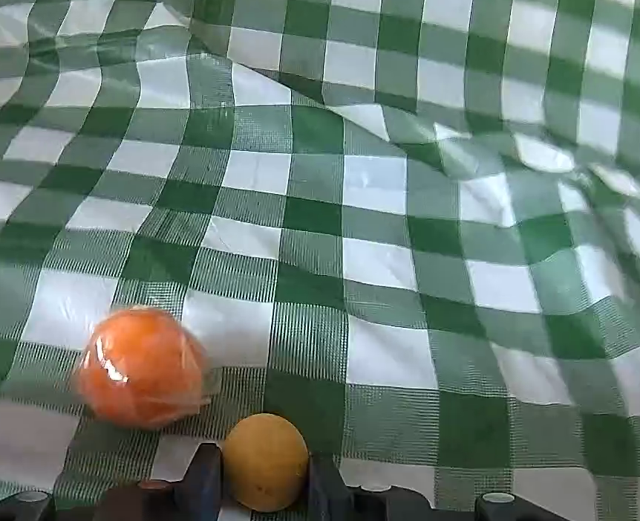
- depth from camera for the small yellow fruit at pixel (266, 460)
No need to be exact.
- It's about 12 centimeters away.
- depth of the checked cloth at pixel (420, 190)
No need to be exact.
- It's roughly 28 centimeters from the lens.
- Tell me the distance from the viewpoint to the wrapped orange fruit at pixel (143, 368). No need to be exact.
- About 15 centimeters.
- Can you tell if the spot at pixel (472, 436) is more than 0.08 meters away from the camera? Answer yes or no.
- Yes.
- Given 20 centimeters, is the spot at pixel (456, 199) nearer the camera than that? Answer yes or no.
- No.
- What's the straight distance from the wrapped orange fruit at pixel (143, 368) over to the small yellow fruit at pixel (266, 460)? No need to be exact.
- About 5 centimeters apart.
